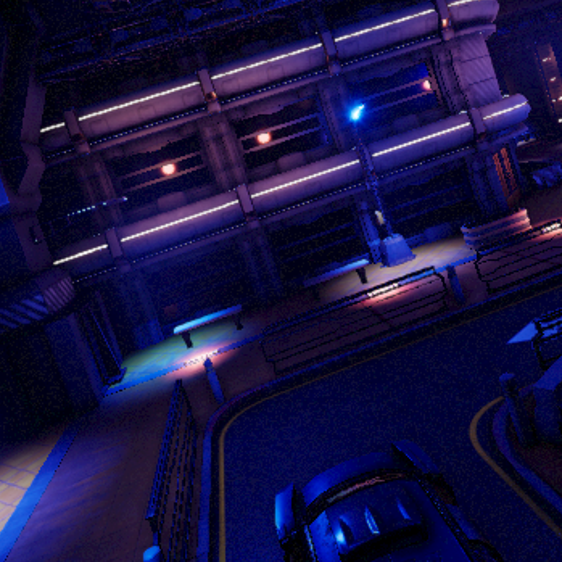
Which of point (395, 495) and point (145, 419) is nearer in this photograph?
point (395, 495)

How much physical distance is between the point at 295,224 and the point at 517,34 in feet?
77.1

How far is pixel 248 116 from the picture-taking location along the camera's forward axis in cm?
1982

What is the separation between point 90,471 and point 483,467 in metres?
8.29

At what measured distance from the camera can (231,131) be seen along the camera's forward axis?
19547 mm

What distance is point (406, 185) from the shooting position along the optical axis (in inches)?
833

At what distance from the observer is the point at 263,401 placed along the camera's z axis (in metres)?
13.1

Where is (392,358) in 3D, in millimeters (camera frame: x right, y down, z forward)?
(2666, 1731, 12919)

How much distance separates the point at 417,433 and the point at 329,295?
958cm

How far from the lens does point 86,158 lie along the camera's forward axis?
19.1m

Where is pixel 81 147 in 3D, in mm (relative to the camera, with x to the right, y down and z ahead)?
(-7328, -4961, 18293)

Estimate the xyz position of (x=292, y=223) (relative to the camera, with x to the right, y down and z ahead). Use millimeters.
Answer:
(455, -2471, 20824)

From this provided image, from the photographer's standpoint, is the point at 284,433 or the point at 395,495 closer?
the point at 395,495

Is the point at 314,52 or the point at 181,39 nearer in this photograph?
the point at 181,39

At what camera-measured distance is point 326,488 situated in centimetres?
685

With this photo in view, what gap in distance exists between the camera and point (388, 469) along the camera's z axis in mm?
6790

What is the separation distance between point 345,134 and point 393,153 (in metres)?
2.08

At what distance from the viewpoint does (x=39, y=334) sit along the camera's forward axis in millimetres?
15618

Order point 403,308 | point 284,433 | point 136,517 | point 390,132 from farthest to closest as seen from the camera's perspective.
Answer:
point 390,132
point 403,308
point 284,433
point 136,517

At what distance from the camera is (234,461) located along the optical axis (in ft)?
36.0

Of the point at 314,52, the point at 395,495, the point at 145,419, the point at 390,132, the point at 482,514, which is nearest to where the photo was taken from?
the point at 395,495

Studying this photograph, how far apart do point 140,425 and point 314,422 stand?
4.83 meters

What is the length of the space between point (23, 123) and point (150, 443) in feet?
33.7
